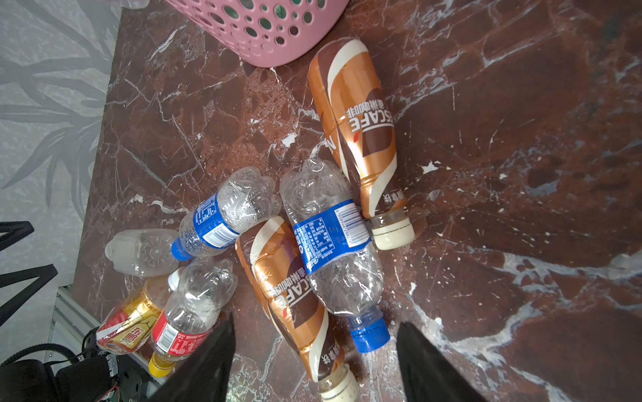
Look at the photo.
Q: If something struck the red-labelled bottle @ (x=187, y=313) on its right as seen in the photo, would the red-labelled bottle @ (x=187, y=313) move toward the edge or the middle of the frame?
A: the edge
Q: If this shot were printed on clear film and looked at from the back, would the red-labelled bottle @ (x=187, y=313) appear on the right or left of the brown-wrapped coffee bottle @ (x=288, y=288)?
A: right
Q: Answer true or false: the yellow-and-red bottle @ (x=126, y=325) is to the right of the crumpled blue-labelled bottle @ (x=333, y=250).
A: false
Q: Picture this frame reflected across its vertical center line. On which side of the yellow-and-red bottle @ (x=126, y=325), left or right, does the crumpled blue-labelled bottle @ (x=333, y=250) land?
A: left
